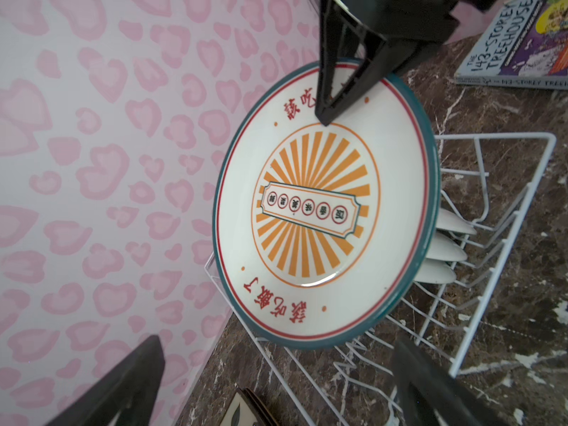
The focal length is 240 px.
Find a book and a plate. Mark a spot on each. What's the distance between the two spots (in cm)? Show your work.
Book: pixel (547, 43), depth: about 33.2 cm
Plate: pixel (327, 197), depth: about 17.9 cm
Gap in the image plane: about 40.0 cm
Depth gap = 33.2 - 17.9 = 15.3 cm
Total distance = sqrt(gap in the image plane^2 + depth gap^2) = sqrt(40.0^2 + 15.3^2) = 42.8 cm
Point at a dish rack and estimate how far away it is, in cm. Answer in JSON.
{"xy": [443, 311], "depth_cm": 29.8}
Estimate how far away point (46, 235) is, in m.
0.41
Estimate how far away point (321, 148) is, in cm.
19.0
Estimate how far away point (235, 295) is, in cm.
21.0
